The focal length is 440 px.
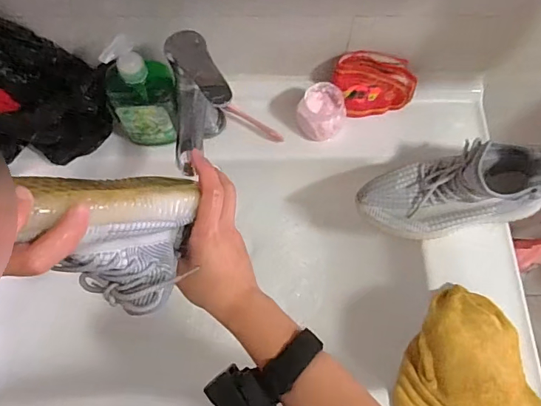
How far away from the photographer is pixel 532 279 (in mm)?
1376

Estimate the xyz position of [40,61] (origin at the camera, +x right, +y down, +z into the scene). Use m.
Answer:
(-0.288, -0.178, 0.565)

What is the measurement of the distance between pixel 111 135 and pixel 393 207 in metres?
0.386

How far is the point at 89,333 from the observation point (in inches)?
22.88

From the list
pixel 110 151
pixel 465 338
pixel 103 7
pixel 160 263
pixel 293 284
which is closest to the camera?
pixel 160 263

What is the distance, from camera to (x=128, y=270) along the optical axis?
0.346 metres

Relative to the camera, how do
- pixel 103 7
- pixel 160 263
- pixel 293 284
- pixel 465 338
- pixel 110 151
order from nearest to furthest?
1. pixel 160 263
2. pixel 465 338
3. pixel 103 7
4. pixel 110 151
5. pixel 293 284

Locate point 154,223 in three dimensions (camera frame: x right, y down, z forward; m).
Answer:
(-0.092, 0.017, 0.352)

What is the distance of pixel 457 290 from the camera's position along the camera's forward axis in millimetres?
534

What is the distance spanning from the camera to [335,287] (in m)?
0.647

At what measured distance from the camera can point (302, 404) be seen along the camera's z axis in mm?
349

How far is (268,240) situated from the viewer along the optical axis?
0.704m

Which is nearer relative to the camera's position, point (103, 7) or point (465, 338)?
point (465, 338)

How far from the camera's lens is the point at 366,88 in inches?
23.87

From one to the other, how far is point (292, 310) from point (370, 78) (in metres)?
0.350

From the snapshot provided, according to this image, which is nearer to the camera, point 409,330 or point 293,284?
point 409,330

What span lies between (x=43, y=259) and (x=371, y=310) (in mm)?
459

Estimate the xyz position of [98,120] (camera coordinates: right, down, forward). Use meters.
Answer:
(-0.226, -0.109, 0.590)

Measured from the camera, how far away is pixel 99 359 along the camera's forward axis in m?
0.576

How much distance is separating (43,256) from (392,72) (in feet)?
1.637

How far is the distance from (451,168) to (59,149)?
0.507 metres

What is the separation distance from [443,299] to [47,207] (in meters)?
0.442

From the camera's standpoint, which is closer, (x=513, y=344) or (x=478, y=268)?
(x=513, y=344)
